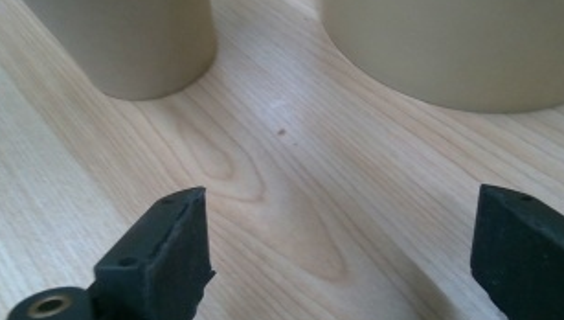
[request] whats closer to the camera point (x=458, y=142) or point (x=259, y=284)
[reply] Point (x=259, y=284).
[request] Would point (x=136, y=249) be farther from the viewpoint than point (x=563, y=159)? (yes/no)
[reply] No.
[request] Which one is farther, camera-wise: point (x=561, y=0) or point (x=199, y=137)?
[reply] Point (x=199, y=137).
[request] What's the z-distance of point (x=186, y=205) from the camera?
[reply] 8.1 centimeters.
[request] Determine the distance from point (x=186, y=205) to point (x=199, y=137).
[reply] 6.8 centimeters.
